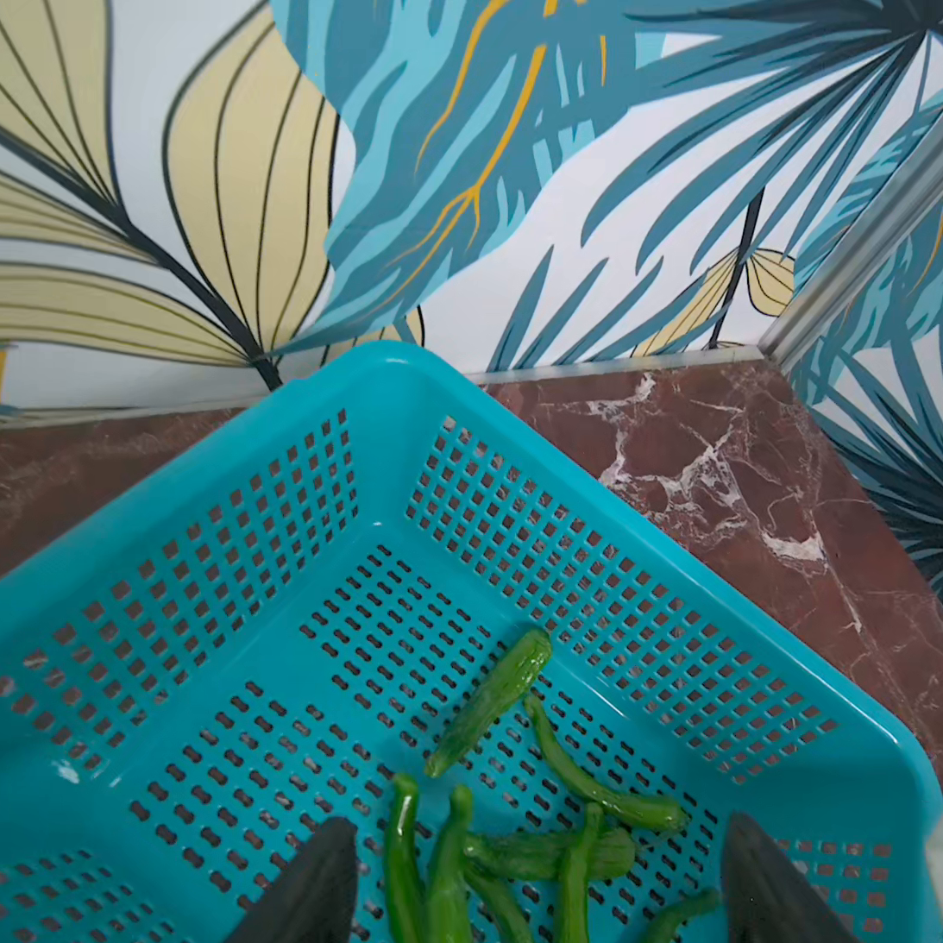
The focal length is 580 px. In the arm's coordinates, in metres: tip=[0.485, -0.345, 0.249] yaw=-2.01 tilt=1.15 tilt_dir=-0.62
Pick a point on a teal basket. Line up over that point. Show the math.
Teal basket: pixel (49, 807)
Going straight down, the gripper lands at: (354, 922)
Error right in the picture ~ -0.124 m
Error up in the picture ~ 0.031 m
Picture right, in the arm's axes = (cos(yaw), sin(yaw)) = (cos(-2.01), sin(-2.01)) = (-0.425, -0.905)
Picture up, in the arm's axes = (-sin(yaw), cos(yaw)) = (0.905, -0.425)
Move = error right * picture right + error up * picture up = -0.124 * (-0.425, -0.905) + 0.031 * (0.905, -0.425) = (0.081, 0.099) m
New position = tip + move = (0.485, -0.345) + (0.081, 0.099) = (0.566, -0.246) m
Distance to move = sqrt(0.081**2 + 0.099**2) = 0.128 m
Lined up to begin with (within 0.02 m)? 0.128 >= 0.02, so no
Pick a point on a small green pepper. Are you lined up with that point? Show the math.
Small green pepper: pixel (406, 908)
Going straight down, the gripper lands at: (354, 922)
Error right in the picture ~ 0.020 m
Error up in the picture ~ 0.005 m
Picture right, in the arm's axes = (cos(yaw), sin(yaw)) = (cos(-2.01), sin(-2.01)) = (-0.425, -0.905)
Picture up, in the arm's axes = (-sin(yaw), cos(yaw)) = (0.905, -0.425)
Move = error right * picture right + error up * picture up = 0.020 * (-0.425, -0.905) + 0.005 * (0.905, -0.425) = (-0.004, -0.020) m
New position = tip + move = (0.485, -0.345) + (-0.004, -0.020) = (0.481, -0.365) m
Distance to move = sqrt((-0.004)**2 + (-0.020)**2) = 0.02040 m
Lined up (within 0.02 m)? 0.02040 >= 0.02, so no
